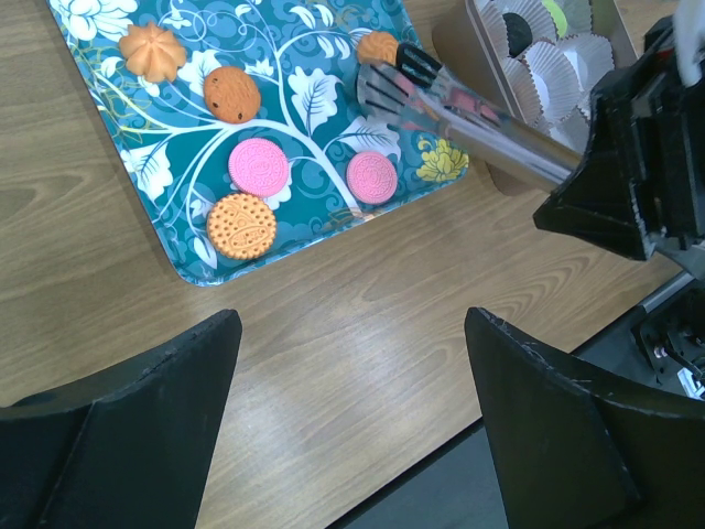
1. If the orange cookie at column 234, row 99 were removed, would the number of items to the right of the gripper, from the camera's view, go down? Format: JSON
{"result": "no"}
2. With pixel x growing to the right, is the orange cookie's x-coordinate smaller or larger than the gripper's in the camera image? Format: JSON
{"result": "smaller"}
